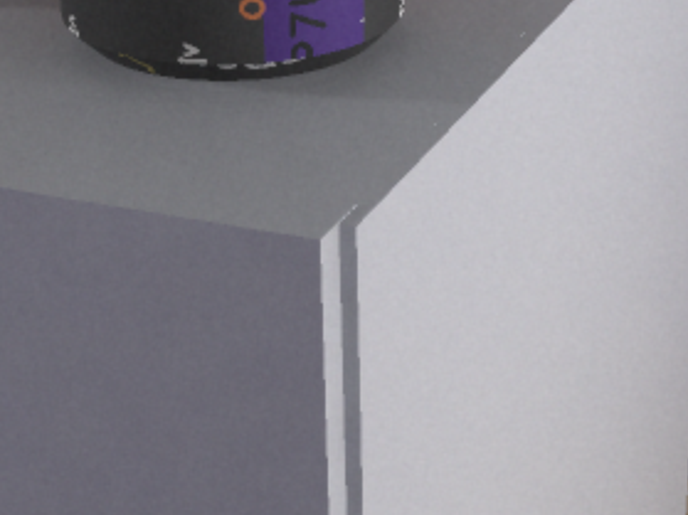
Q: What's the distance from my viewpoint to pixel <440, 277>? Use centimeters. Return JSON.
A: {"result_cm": 39.3}
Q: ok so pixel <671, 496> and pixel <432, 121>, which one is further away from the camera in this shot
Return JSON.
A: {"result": "pixel <671, 496>"}
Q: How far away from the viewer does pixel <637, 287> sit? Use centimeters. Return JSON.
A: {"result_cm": 57.6}
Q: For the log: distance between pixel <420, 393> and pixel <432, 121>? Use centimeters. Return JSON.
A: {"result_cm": 5.7}
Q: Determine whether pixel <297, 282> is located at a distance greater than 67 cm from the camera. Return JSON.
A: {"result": false}
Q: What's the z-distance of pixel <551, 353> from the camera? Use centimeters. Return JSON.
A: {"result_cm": 49.0}
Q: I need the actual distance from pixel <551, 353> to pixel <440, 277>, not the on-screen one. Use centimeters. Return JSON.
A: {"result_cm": 10.4}
